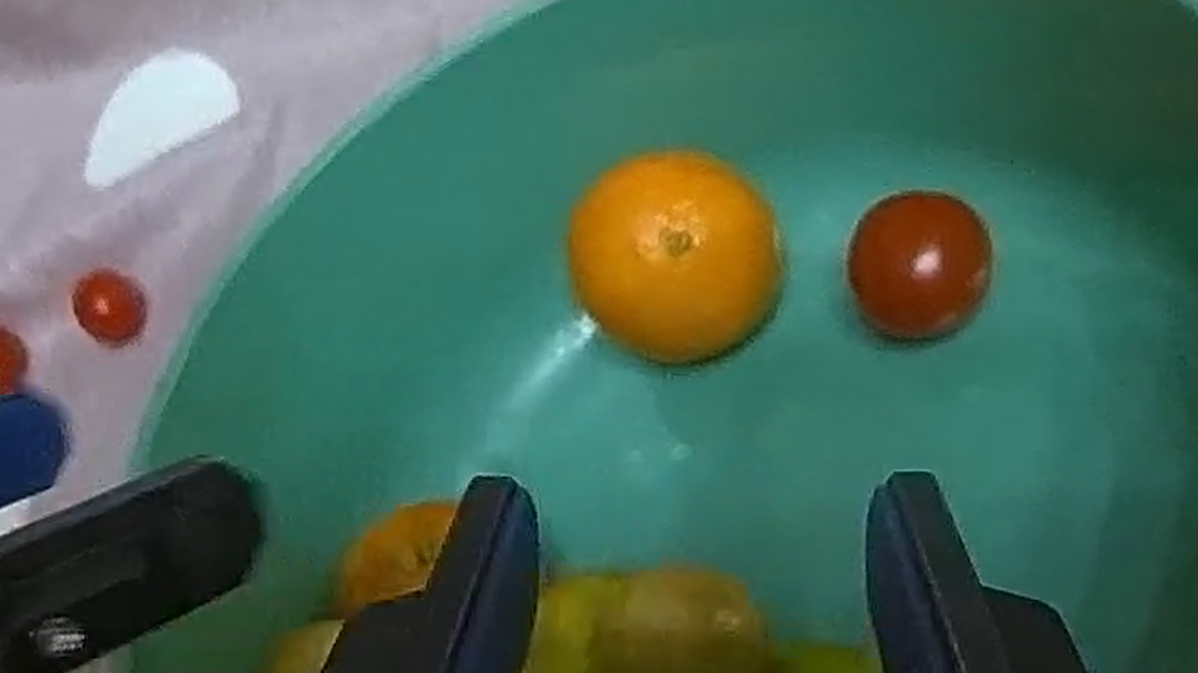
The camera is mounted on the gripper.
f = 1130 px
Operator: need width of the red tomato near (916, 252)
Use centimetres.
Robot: 3 cm
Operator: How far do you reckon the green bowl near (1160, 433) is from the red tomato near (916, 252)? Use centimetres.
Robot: 6 cm
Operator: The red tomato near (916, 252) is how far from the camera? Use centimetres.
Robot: 23 cm
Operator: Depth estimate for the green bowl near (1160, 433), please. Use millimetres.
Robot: 197 mm
